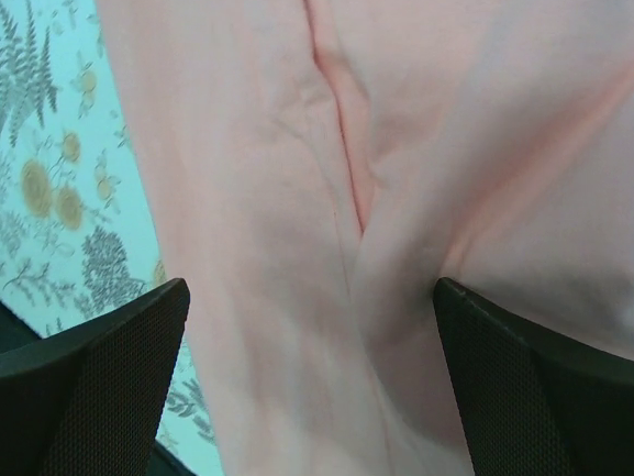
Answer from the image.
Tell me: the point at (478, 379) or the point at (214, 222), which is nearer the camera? the point at (478, 379)
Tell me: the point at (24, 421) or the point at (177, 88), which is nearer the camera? the point at (24, 421)
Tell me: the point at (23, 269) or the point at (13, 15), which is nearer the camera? the point at (13, 15)
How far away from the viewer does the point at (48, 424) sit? 72 millimeters
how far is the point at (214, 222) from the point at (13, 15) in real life 211 millimeters
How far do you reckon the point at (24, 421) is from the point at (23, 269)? 310 millimeters
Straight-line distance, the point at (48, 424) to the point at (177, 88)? 166 millimeters
